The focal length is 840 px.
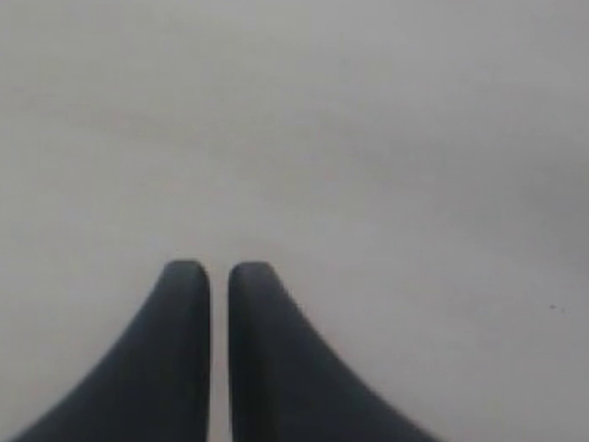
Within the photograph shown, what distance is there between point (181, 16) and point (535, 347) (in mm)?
288

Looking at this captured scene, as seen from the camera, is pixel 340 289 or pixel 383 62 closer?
pixel 340 289

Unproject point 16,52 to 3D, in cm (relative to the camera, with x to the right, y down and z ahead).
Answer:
(-15.5, -9.3, 45.1)

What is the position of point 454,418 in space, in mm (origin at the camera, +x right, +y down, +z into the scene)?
(59, 72, 330)

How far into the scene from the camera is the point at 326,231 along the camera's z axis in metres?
0.39

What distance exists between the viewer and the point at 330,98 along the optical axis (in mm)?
477

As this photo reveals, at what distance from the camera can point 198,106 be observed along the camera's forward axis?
44.6cm

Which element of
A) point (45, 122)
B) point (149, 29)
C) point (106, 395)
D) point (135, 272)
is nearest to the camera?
point (106, 395)

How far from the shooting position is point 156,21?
1.654 feet

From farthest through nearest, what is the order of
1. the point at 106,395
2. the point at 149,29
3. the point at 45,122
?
the point at 149,29 → the point at 45,122 → the point at 106,395

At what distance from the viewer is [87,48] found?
0.47m

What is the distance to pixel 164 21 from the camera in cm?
50.6

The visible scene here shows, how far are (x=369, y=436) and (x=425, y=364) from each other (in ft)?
0.90

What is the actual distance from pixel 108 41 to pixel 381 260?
0.696 feet

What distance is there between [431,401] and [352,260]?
0.07 m

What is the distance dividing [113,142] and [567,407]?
0.759 ft

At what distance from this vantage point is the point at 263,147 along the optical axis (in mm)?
430

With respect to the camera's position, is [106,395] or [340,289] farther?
[340,289]

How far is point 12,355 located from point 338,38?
1.010 ft

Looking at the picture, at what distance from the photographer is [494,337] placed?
36.5 cm

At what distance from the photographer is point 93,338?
322mm

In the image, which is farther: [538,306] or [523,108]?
[523,108]

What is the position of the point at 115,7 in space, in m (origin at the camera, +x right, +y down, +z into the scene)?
(-0.111, -0.133, 0.507)
